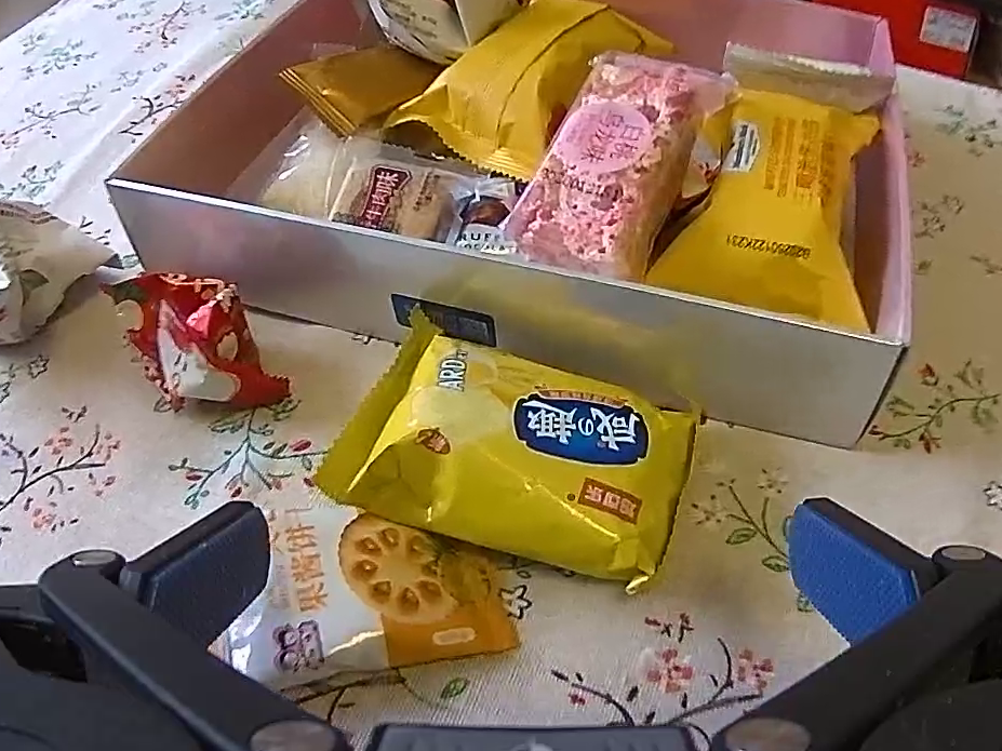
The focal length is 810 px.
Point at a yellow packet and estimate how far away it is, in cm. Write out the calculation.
Pixel: (495, 451)
Edge pixels: (363, 402), (674, 514)
Size in the image = sqrt((674 - 363)**2 + (514 - 402)**2) = 331 px
Physical size ~ 8.2 cm
Distance from the camera = focal length * physical size / size in the image = 810 * 8.2 / 331 = 20.1 cm
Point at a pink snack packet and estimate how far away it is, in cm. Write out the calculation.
Pixel: (591, 212)
Edge pixels: (557, 134), (677, 192)
Size in the image = sqrt((677 - 557)**2 + (192 - 134)**2) = 133 px
Physical size ~ 3.9 cm
Distance from the camera = focal length * physical size / size in the image = 810 * 3.9 / 133 = 23.8 cm
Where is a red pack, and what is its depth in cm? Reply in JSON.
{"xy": [189, 333], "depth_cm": 21.5}
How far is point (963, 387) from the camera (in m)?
0.233
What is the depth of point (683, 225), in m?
0.235
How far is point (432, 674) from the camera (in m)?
0.179
